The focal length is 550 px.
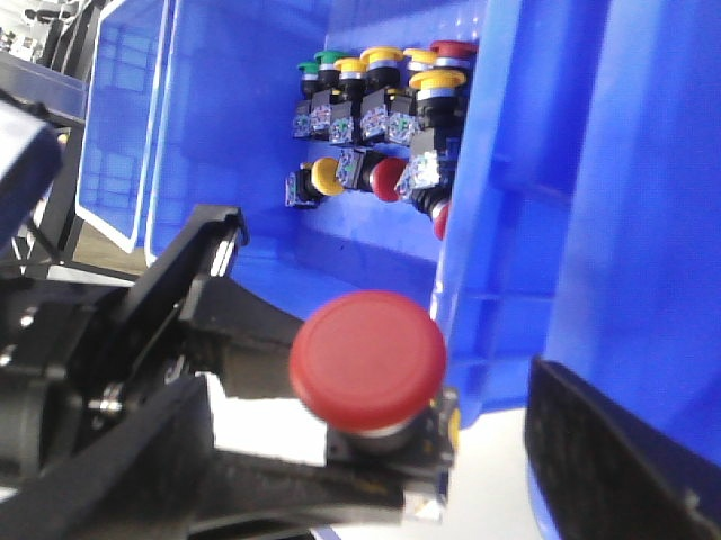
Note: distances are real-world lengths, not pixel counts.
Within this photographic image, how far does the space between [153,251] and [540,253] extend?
0.415 m

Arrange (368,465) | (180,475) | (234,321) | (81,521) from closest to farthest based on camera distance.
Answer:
(81,521) < (180,475) < (368,465) < (234,321)

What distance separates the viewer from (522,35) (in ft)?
0.627

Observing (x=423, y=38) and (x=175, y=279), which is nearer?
(x=175, y=279)

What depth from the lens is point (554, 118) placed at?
0.678 ft

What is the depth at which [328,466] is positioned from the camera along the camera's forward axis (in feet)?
0.479

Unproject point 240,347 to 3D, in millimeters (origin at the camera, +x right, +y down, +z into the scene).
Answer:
(-38, 27, 168)

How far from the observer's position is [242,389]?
0.180 metres

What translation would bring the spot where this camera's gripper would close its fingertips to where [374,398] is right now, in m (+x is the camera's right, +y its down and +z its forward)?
(0.001, -0.001, 0.004)

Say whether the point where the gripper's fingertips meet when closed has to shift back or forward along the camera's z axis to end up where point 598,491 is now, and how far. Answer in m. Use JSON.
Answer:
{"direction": "back", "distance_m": 0.031}

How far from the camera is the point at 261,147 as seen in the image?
22.42 inches

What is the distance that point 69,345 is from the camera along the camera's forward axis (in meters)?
0.143

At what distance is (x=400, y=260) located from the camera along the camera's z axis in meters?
0.450

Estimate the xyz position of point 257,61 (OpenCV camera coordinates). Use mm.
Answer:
(-109, -199, 559)

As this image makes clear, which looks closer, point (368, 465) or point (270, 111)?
point (368, 465)

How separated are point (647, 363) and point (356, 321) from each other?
0.088m

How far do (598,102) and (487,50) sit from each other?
5.3 centimetres

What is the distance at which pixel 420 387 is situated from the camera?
0.123 meters

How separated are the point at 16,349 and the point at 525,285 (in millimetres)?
172

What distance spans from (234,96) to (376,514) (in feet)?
1.604

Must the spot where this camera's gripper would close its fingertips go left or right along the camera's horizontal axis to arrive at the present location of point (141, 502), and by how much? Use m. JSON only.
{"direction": "left", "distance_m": 0.035}

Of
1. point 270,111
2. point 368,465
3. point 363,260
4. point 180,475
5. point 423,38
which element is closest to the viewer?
point 180,475

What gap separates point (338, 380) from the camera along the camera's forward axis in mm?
125

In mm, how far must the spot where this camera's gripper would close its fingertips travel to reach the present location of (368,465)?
37

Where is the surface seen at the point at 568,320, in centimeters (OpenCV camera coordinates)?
(5.9, 1.8, 16.2)

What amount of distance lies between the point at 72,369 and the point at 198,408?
0.177ft

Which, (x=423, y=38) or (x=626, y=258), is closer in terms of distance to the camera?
(x=626, y=258)
